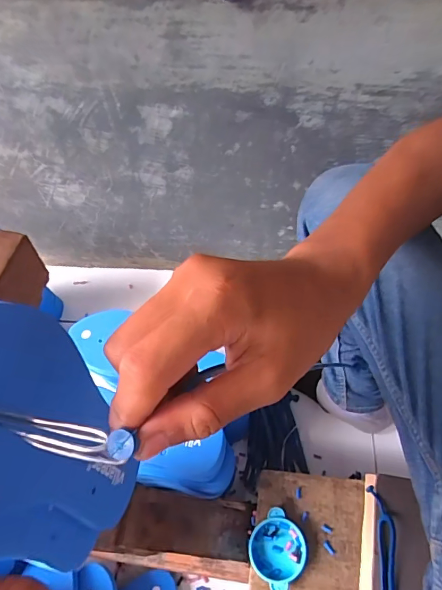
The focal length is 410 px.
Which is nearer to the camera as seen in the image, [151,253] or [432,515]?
[432,515]

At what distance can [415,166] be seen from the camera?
0.930 ft

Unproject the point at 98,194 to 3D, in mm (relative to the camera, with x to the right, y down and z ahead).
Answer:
(-218, -180, 746)

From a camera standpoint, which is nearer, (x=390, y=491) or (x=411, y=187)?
(x=411, y=187)

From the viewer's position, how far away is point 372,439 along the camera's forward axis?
67.2cm

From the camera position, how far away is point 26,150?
68.3 centimetres

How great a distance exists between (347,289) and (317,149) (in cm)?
45.1

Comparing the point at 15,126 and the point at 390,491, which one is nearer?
the point at 390,491

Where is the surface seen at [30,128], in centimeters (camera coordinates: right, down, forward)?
(-29.2, -25.6, 64.7)

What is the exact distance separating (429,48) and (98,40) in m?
0.40

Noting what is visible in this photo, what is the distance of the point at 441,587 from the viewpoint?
395 millimetres

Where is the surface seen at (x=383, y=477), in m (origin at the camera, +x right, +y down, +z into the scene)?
(0.220, 0.246, 0.544)

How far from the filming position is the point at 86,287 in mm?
901

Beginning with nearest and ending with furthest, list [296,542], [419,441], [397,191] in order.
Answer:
[397,191], [419,441], [296,542]

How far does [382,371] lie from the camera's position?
419 mm

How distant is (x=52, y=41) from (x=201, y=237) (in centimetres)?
39.8

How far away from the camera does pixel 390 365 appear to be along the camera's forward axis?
0.41m

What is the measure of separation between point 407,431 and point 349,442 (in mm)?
259

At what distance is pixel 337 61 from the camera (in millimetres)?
498

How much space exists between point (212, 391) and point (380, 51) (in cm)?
49.2

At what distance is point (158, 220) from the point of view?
79.2 centimetres

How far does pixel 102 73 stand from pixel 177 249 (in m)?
0.37

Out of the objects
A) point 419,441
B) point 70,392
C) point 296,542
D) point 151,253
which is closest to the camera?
point 70,392
